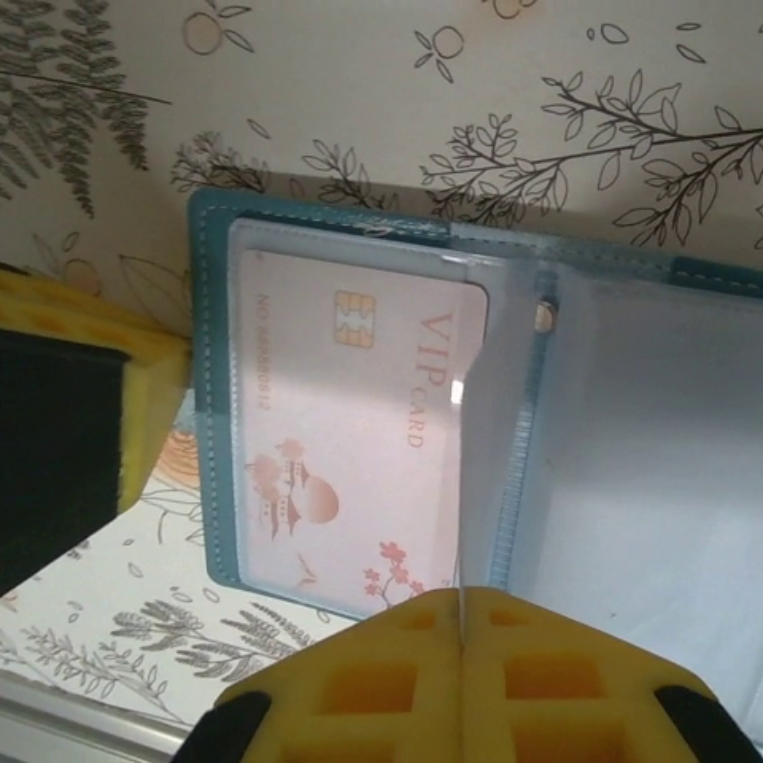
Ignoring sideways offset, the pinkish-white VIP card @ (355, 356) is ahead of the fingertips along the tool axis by 5.5 centimeters.
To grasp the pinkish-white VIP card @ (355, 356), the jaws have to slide left.
